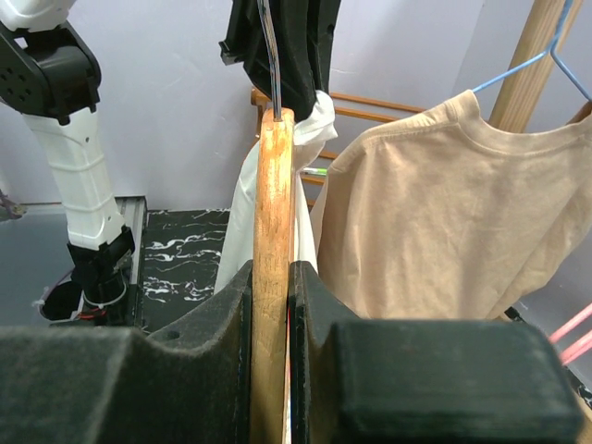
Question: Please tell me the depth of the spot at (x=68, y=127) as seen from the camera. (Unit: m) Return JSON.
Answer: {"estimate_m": 0.415}

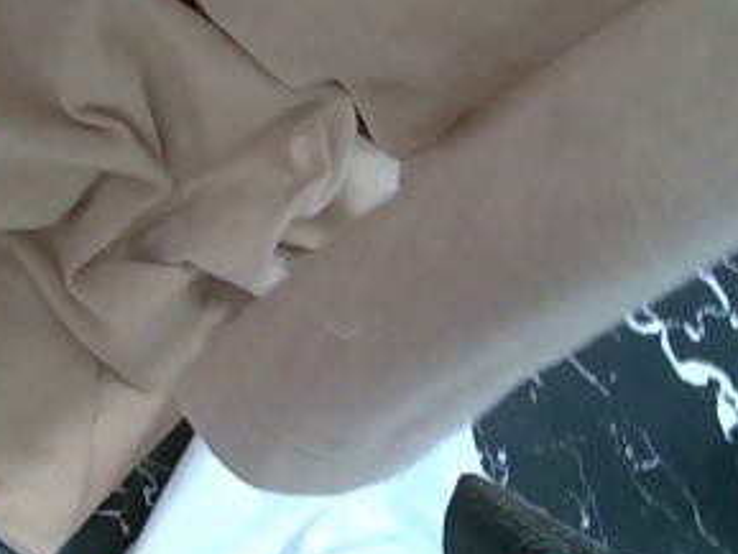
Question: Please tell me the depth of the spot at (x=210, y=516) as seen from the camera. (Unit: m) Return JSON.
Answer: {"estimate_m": 0.347}

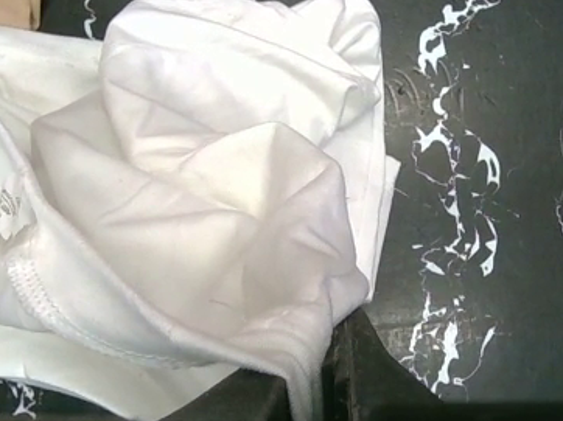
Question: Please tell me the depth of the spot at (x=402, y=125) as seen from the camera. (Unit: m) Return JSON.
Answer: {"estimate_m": 0.353}

